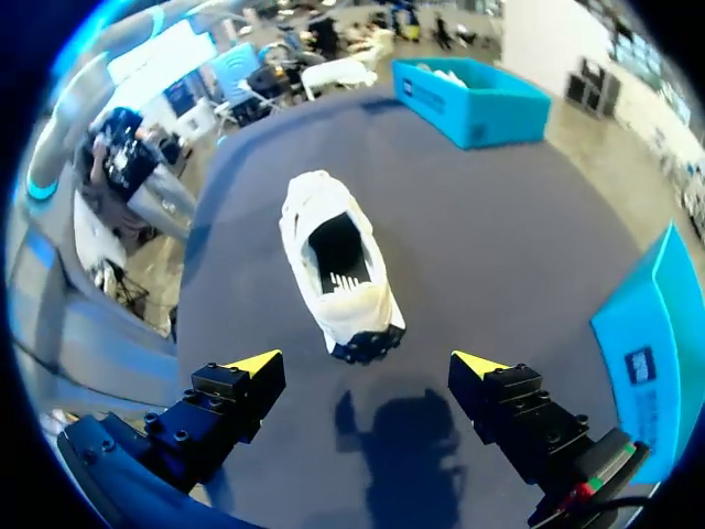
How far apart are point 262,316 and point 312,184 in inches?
7.54

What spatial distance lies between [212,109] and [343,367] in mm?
4978

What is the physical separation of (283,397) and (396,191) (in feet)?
1.17

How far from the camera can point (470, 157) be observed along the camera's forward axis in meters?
0.41

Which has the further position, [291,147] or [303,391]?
[291,147]

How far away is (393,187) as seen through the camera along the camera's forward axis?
0.38 metres

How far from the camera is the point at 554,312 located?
0.793 feet

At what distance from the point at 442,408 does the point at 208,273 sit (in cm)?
42.4

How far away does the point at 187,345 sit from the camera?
28.8cm

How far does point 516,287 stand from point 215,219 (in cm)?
57.6

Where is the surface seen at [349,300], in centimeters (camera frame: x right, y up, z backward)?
(-1.3, -2.2, -17.1)

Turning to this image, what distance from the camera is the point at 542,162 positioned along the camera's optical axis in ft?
1.26

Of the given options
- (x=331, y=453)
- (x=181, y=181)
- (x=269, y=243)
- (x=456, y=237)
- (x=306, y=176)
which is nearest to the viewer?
(x=331, y=453)

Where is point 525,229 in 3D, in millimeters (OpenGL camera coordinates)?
(257, 67, -309)

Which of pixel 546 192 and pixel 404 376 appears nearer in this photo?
pixel 404 376

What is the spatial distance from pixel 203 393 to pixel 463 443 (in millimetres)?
258

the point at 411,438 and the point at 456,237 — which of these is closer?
the point at 411,438

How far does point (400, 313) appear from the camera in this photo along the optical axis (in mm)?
272

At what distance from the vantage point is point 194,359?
10.81 inches

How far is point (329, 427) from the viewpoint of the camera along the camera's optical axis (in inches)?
8.68

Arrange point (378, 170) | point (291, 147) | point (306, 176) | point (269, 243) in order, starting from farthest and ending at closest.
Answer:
point (291, 147)
point (378, 170)
point (269, 243)
point (306, 176)

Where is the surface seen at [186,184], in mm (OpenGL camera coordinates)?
(-2447, 1165, -2265)

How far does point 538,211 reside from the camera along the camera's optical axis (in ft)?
1.06
